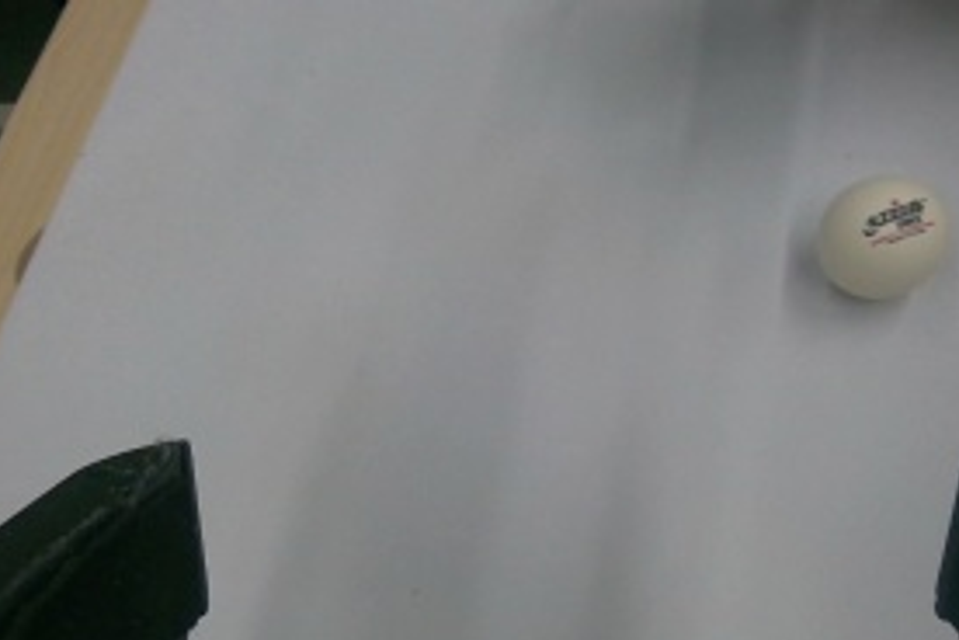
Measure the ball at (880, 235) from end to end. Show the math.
Real size ≈ 3.7 cm
Endpoints: (880, 182), (880, 300)
Apparent size = 300 − 182 = 118 px
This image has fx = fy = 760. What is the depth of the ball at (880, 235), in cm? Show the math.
Depth = focal length × real size / apparent size = 760 × 3.7 / 118 = 23.8 cm
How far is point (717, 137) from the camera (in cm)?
30.4
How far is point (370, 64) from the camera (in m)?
0.368
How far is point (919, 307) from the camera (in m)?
0.259
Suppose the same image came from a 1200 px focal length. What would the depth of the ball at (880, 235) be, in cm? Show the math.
Depth = focal length × real size / apparent size = 1200 × 3.7 / 118 = 37.6 cm
